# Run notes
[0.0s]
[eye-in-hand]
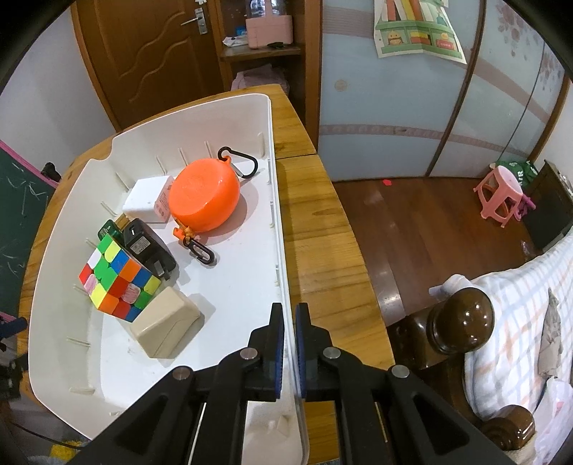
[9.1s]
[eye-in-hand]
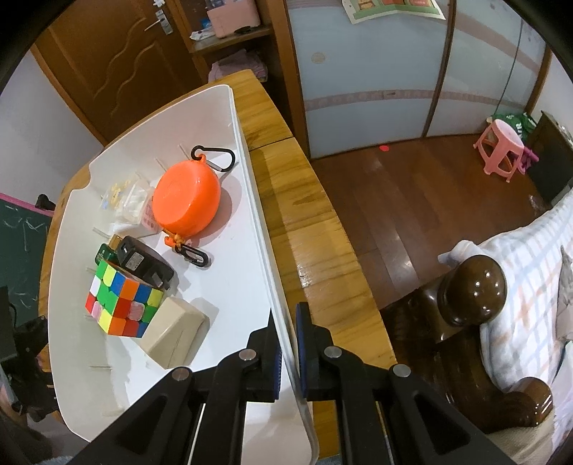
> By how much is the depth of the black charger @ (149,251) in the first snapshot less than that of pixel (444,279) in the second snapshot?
16.3 centimetres.
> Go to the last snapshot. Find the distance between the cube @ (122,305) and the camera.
14.0 centimetres.
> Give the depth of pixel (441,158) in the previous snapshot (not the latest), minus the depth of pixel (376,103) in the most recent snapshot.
21.5 centimetres.
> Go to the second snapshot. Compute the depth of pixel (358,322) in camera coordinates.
15.9 centimetres.
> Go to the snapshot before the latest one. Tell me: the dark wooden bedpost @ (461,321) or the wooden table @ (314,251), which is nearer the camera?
The wooden table.
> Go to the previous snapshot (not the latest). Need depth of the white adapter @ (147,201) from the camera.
20.1 centimetres.
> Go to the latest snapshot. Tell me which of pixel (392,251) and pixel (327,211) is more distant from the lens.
Pixel (392,251).
